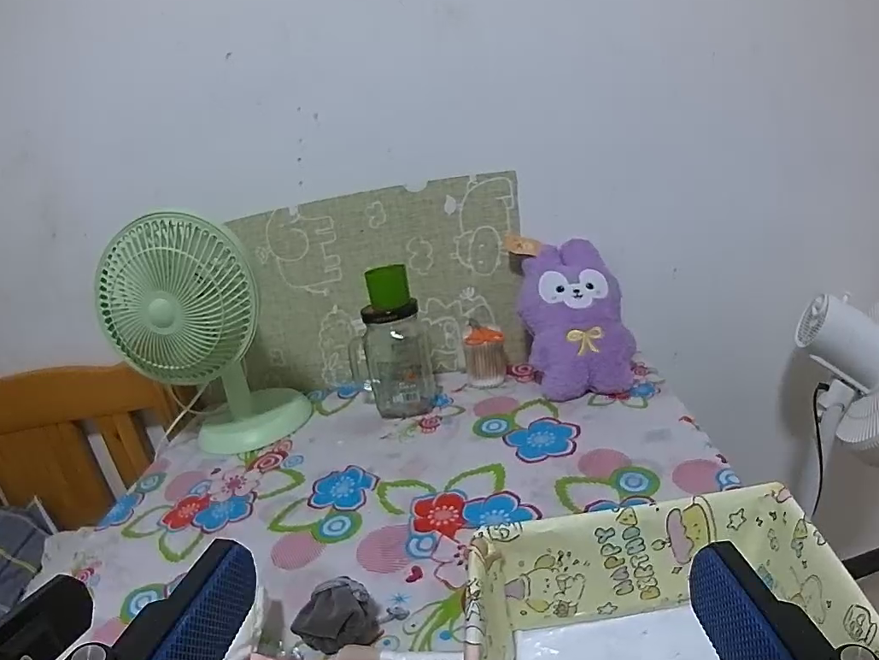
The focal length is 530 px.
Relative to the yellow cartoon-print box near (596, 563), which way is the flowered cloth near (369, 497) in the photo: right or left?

left

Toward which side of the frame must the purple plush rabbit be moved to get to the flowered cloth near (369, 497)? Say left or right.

left

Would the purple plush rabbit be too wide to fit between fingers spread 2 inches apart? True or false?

true

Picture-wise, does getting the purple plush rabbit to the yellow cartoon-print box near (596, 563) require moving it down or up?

down

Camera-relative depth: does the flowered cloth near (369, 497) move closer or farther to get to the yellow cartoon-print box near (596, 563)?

closer

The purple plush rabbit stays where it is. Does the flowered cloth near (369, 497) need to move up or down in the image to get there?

up

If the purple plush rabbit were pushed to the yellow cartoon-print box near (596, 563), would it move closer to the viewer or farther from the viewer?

closer

